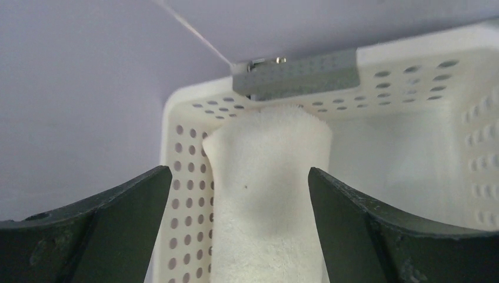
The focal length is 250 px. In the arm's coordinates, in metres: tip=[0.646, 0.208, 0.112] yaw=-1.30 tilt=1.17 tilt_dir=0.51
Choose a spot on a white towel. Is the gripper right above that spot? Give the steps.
White towel: at (264, 150)
Going straight down, the gripper lands at: (293, 182)
Gap right in the image ≈ -0.001 m
Gap up in the image ≈ 0.020 m
Image right, in the arm's axes = (cos(yaw), sin(yaw)) = (cos(-1.30), sin(-1.30)) = (0.267, -0.964)
Image up, in the arm's axes = (-sin(yaw), cos(yaw)) = (0.964, 0.267)
Move = gap right × image right + gap up × image up = -0.001 × (0.267, -0.964) + 0.020 × (0.964, 0.267) = (0.019, 0.006) m
New position = tip + move = (0.646, 0.208) + (0.019, 0.006) = (0.665, 0.214) m
Length of the move = √(0.019² + 0.006²) = 0.01992 m
Lined up (within 0.02 m)? 0.01992 < 0.02, so yes
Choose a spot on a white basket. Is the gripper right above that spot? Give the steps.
White basket: at (415, 150)
Going straight down, the gripper lands at: (293, 182)
Gap right in the image ≈ 0.096 m
Gap up in the image ≈ 0.020 m
Image right, in the arm's axes = (cos(yaw), sin(yaw)) = (cos(-1.30), sin(-1.30)) = (0.267, -0.964)
Image up, in the arm's axes = (-sin(yaw), cos(yaw)) = (0.964, 0.267)
Move = gap right × image right + gap up × image up = 0.096 × (0.267, -0.964) + 0.020 × (0.964, 0.267) = (0.045, -0.087) m
New position = tip + move = (0.646, 0.208) + (0.045, -0.087) = (0.691, 0.121) m
Length of the move = √(0.045² + (-0.087)²) = 0.098 m
Lined up (within 0.02 m)? 0.098 ≥ 0.02, so no
